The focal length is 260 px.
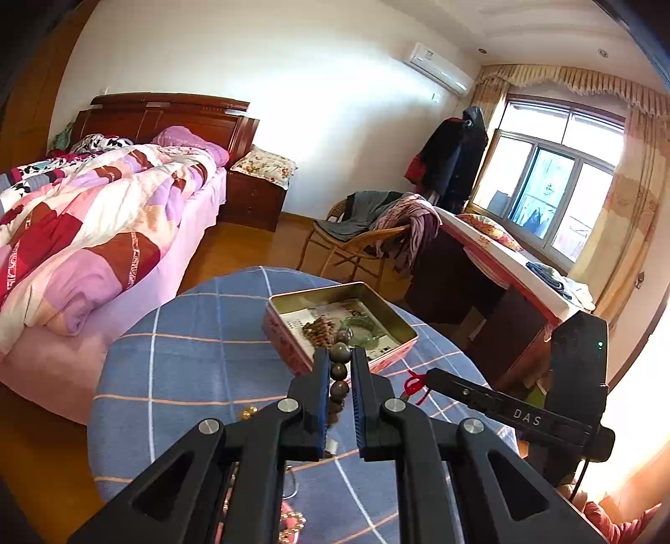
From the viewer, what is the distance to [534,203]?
1755mm

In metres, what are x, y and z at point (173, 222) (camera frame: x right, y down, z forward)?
(-0.536, -0.217, 0.702)

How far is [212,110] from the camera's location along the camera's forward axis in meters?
1.592

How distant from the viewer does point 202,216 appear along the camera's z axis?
122.8cm

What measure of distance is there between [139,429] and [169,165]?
3.736ft

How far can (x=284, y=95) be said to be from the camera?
1.802m

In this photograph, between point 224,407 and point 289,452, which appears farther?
point 224,407

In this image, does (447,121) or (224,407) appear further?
(447,121)

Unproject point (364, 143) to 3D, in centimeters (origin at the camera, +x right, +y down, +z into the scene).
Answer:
(26.4, -143.9, 225.4)

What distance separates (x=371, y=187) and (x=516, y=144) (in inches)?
66.10

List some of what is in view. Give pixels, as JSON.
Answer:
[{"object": "dark bead strand", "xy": [338, 371]}]

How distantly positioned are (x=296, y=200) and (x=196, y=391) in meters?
2.404

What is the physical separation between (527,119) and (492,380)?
8.613ft

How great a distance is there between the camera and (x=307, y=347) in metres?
0.347

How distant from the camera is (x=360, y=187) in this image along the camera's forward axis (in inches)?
98.91

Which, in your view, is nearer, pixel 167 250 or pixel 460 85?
pixel 167 250

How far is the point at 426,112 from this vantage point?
2172mm

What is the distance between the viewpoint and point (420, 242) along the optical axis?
124.5cm
